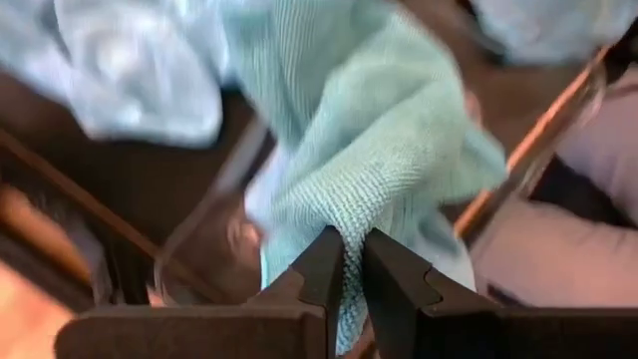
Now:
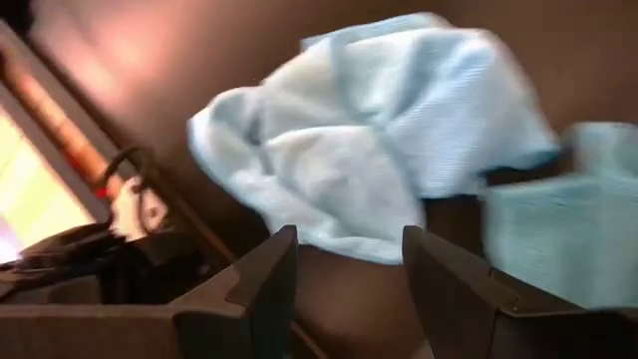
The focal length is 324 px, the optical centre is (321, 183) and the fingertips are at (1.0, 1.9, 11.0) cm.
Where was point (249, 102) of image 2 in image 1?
out of view
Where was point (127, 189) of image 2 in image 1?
out of view
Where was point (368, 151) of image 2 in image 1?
[167, 31]
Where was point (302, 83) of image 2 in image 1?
out of view
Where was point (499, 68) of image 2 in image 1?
out of view
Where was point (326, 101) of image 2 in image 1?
out of view
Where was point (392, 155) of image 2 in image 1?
[186, 37]
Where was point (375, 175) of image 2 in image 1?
[176, 58]
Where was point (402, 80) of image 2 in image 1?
out of view
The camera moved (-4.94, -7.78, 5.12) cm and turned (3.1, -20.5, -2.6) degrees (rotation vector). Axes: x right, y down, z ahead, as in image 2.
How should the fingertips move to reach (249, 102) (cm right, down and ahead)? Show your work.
Match in image 1: out of view, so can't triangulate
Depth by eye ≈ 24.6 cm
Right of the camera = (x - centre x) · depth / focal length = (249 - 321) · 24.6 / 324 = -5.5 cm
Down from the camera = (y - centre y) · depth / focal length = (102 - 183) · 24.6 / 324 = -6.2 cm
Offset = (right, down, depth) - fingertips = (-5.5, -6.2, 24.6) - (1.0, 1.9, 11.0) = (-6.5, -8.1, 13.6) cm
If I closed now, would that point be between the fingertips? no
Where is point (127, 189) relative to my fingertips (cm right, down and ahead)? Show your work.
Match in image 1: out of view, so can't triangulate
Depth by eye ≈ 29.5 cm
Right of the camera ≈ -17.9 cm
Down from the camera ≈ 0.6 cm
Offset = (right, down, depth) - fingertips = (-17.9, 0.6, 29.5) - (1.0, 1.9, 11.0) = (-18.9, -1.3, 18.5) cm
If I closed now, would that point be between the fingertips? no
